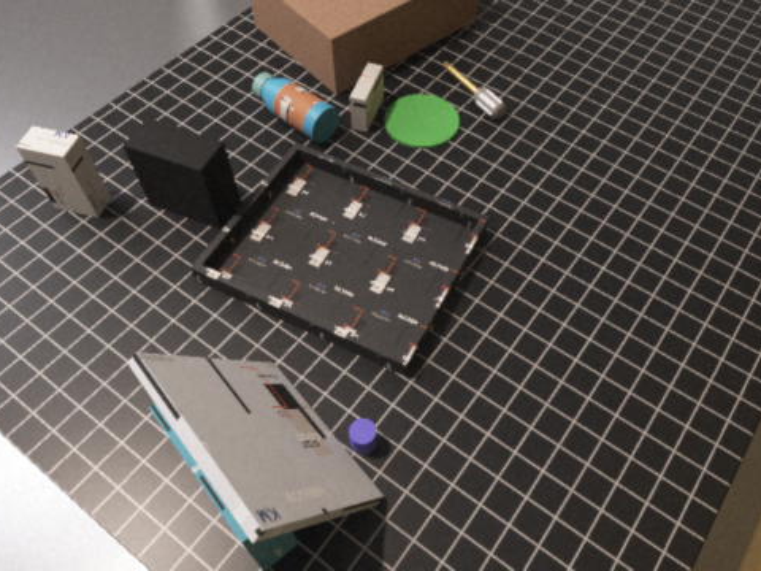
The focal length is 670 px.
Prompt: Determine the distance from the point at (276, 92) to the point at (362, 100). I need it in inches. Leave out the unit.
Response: 3.9

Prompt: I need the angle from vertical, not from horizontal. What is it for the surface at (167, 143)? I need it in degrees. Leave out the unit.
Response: 90

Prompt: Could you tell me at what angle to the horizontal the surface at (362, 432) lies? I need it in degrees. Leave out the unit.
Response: 1

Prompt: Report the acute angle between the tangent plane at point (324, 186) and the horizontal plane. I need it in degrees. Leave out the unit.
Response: 0

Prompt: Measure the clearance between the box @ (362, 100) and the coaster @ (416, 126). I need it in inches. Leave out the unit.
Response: 0.5

